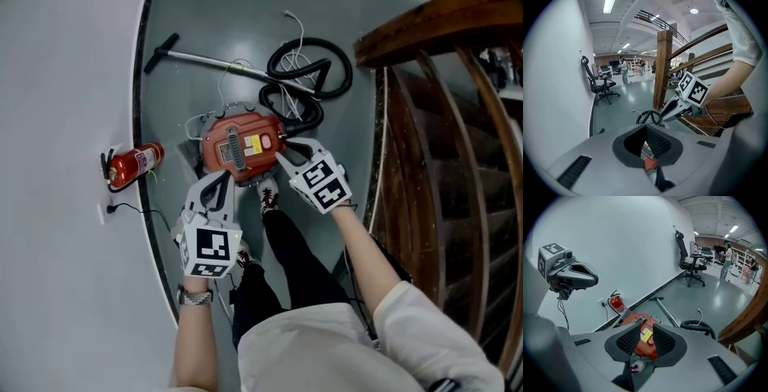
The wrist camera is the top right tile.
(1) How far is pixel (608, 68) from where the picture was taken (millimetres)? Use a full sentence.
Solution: The depth of pixel (608, 68) is 3923 millimetres.
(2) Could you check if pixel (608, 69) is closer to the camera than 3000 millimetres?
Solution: No
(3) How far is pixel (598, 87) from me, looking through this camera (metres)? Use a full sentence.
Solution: The distance between the lens and pixel (598, 87) is 1.006 metres.
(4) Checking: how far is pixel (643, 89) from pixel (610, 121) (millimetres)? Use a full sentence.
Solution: Pixel (643, 89) and pixel (610, 121) sit about 1452 millimetres from each other.
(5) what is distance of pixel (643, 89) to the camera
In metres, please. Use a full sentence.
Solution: The camera is separated from pixel (643, 89) by 2.031 metres.
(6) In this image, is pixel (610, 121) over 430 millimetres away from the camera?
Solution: Yes
